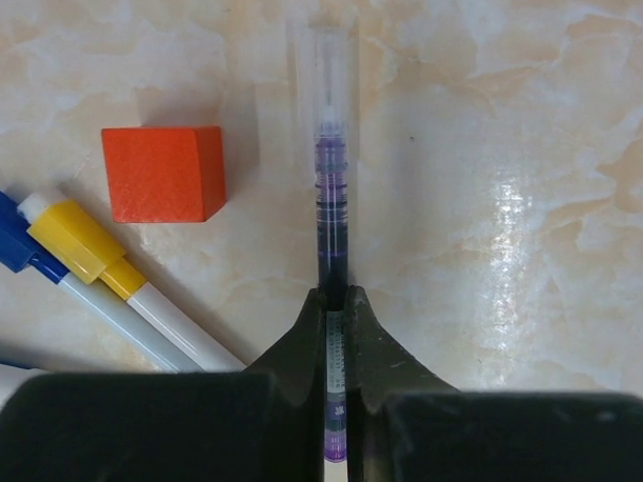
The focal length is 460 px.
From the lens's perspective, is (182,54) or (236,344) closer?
(182,54)

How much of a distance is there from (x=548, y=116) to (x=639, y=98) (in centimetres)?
2.8

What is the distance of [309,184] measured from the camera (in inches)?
5.63

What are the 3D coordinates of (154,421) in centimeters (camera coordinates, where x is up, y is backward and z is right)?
(-1.3, -3.3, -1.2)

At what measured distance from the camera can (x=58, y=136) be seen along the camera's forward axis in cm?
14.2

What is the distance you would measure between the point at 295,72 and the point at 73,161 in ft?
0.245

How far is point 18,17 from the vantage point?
134mm

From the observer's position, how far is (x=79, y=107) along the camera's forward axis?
0.459 feet

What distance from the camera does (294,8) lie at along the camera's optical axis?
130 mm

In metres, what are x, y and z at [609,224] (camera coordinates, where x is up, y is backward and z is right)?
(0.005, -0.143, 0.094)

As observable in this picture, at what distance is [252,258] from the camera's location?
5.92 inches

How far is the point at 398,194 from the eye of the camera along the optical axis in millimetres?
143

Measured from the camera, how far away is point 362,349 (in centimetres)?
9.4

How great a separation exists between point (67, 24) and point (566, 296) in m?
0.177

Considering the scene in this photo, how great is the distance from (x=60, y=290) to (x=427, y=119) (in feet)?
0.436

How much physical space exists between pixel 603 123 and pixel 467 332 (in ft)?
0.258

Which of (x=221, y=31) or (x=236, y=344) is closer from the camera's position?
(x=221, y=31)

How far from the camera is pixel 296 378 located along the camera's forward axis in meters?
0.078

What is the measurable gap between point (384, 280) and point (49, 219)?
10.4cm

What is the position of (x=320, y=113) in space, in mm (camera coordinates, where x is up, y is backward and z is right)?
(39, -137, 0)
